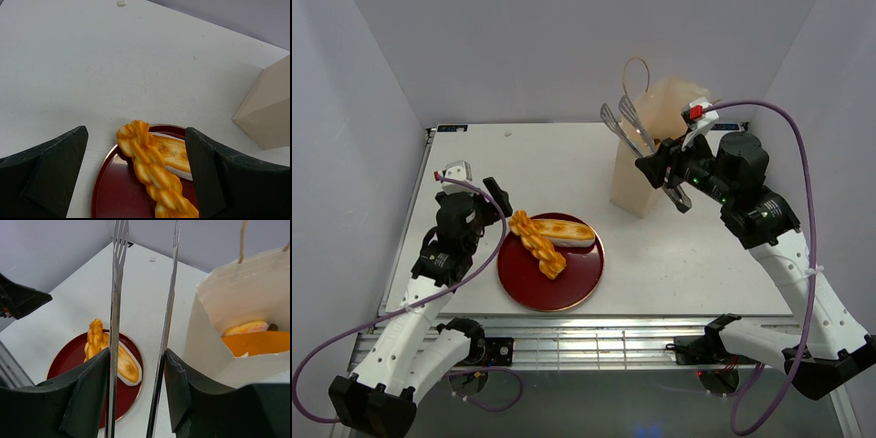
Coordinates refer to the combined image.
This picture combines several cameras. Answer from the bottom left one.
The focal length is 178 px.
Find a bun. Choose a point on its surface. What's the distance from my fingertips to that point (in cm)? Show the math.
Where the fingertips would meet: at (137, 351), depth ≈ 14.9 cm
Bun: at (247, 328), depth ≈ 45.9 cm
Ahead = object depth - fingertip depth = 45.9 - 14.9 = 31.0 cm
Right of the fingertips ≈ 27.2 cm
Down from the fingertips ≈ -2.5 cm
Total distance = sqrt(ahead^2 + right^2 + down^2) = sqrt(31.0^2 + 27.2^2 + (-2.5)^2) = 41.3 cm
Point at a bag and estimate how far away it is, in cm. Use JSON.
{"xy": [218, 324], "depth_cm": 42.8}
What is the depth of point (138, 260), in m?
0.787
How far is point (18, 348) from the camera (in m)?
0.643
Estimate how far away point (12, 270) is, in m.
0.660
